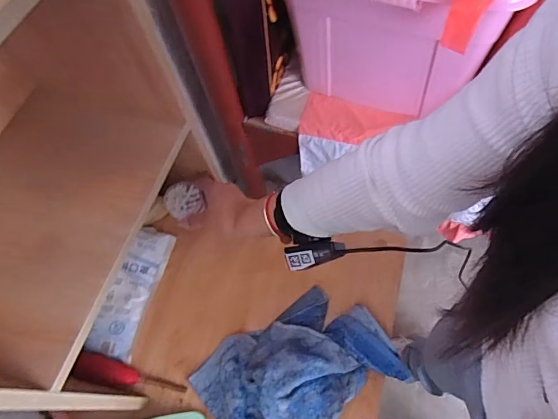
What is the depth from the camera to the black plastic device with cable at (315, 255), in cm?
50.6
